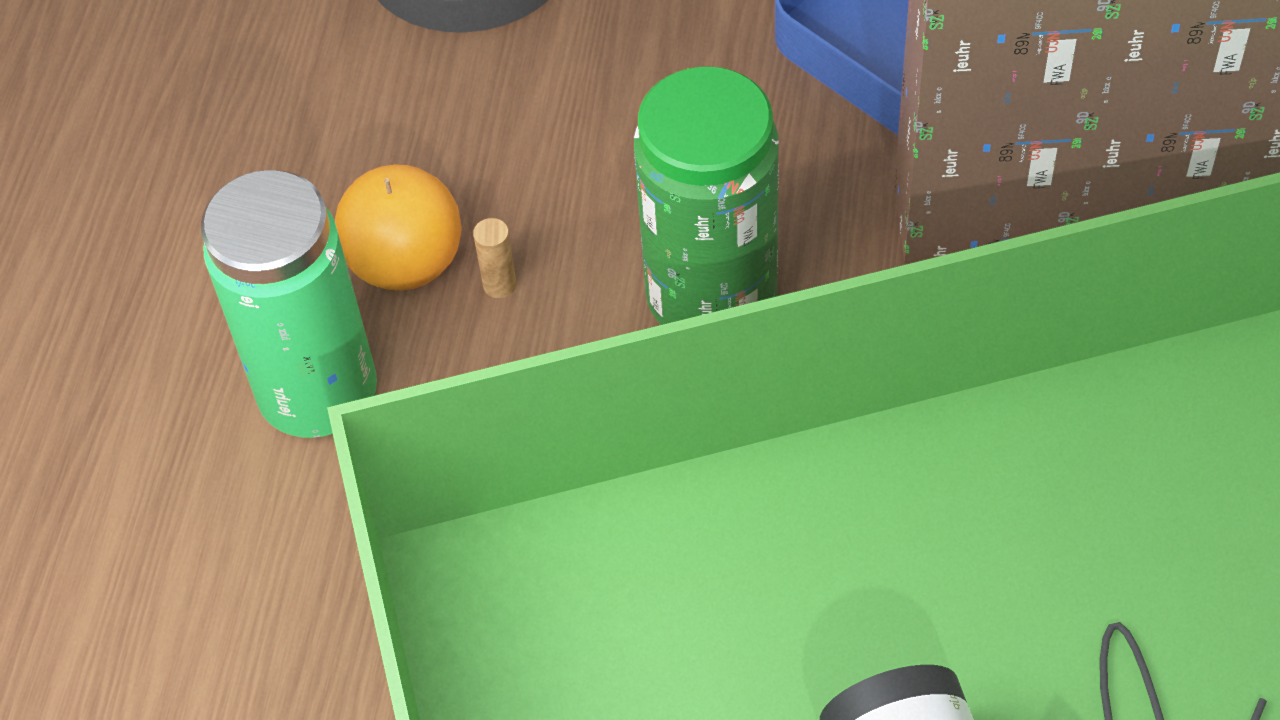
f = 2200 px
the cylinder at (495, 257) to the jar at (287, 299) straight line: 15 cm
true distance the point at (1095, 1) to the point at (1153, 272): 15 cm
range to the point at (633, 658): 105 cm
